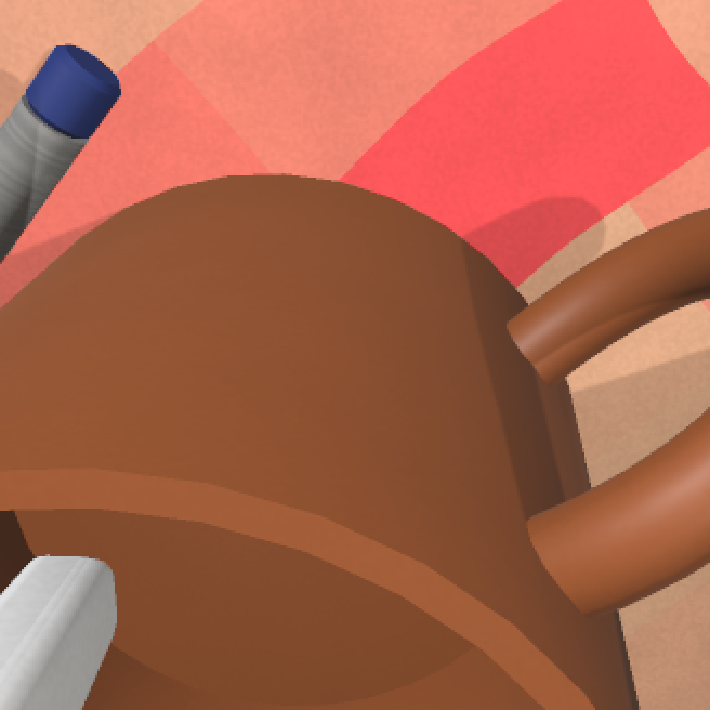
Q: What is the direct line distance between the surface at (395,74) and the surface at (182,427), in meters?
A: 0.085
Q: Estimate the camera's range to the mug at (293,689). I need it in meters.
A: 0.190
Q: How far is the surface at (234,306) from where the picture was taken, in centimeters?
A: 11.2
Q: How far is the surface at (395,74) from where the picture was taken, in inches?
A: 6.2
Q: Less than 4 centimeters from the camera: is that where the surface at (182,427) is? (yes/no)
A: No.
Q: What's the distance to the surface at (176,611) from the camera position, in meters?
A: 0.186
